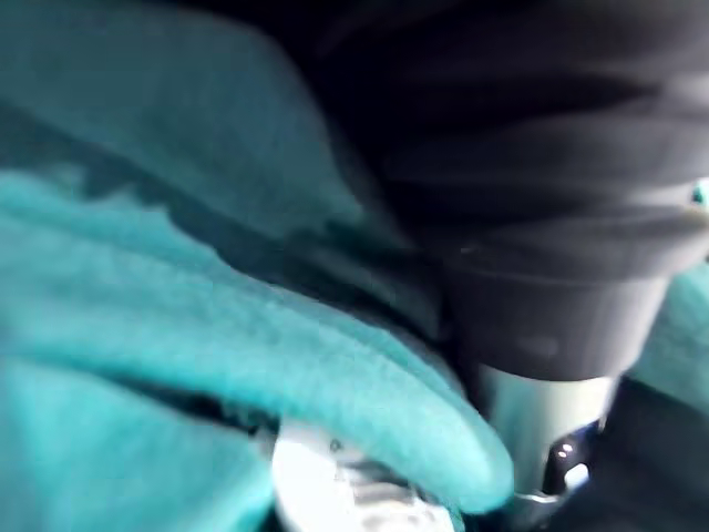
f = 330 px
1. Give me the difference in range between the spot at (597, 387) and the spot at (668, 49), the first being farther. (in mm) A rough figure will do. Leave out the unit.
66
2. Give me the direct distance from the spot at (597, 387) to the spot at (550, 426). (in mm) A rough figure will do. Leave out the unit.
30
3. depth check: the spot at (550, 426) vs the spot at (627, 67), which is farther
spot at (550, 426)
4. How far is the spot at (24, 226) from me, looking through this camera, in mm? A rough figure will do. Leave out the unit.
91
5. Tell me the distance between the camera and the spot at (73, 294). (in mm) A rough figure will do. Leave out the unit.
89
6. how far the spot at (668, 49) from the spot at (598, 26)
(in mm) A rough figure will do. Leave out the unit.
23
7. From where this photo was taken, how far away is the spot at (598, 26), in mm? A rough figure will do. Leave out the unit.
94
